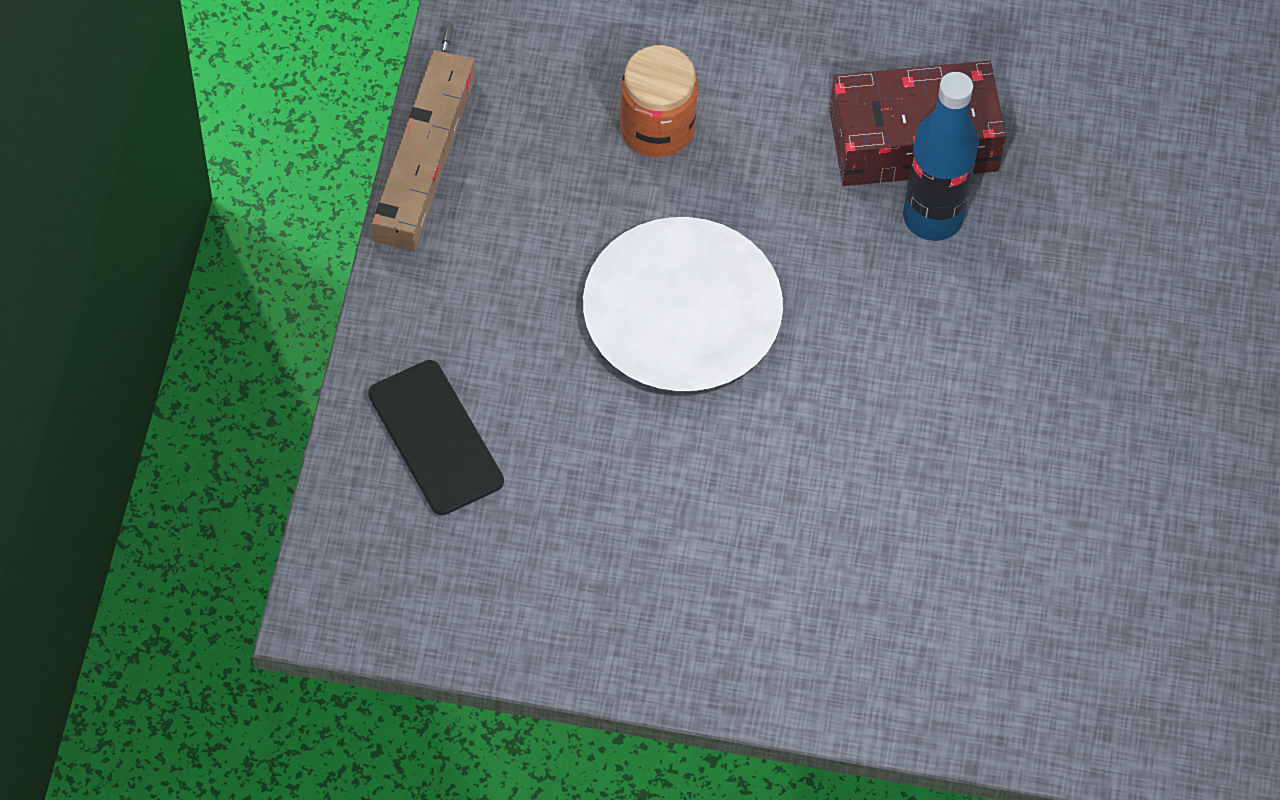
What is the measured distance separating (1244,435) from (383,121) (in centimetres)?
153.8

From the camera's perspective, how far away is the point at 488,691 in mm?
3319

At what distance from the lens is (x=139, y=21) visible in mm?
4002

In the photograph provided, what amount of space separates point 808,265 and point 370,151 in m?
1.21

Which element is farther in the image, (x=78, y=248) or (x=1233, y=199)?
(x=78, y=248)

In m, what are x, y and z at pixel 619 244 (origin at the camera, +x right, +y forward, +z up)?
(-0.020, 3.523, 0.150)

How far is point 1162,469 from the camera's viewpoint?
3439 mm

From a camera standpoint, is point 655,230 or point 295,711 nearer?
point 655,230

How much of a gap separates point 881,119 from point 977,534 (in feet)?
1.40

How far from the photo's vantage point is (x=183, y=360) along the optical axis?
4.48m

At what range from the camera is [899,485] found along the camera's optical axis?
3.42 metres

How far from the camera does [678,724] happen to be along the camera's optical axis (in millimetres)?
3307

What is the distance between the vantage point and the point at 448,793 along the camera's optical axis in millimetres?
4217

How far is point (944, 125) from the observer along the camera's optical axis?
11.142 feet

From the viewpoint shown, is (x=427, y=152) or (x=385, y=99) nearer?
(x=427, y=152)

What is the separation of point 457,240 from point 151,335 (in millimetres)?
913

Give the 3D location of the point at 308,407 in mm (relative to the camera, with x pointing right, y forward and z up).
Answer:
(-404, 4449, -9)

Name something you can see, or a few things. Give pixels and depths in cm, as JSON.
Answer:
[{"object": "bottle", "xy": [942, 163], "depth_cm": 342.8}, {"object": "box", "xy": [895, 115], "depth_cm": 353.9}]
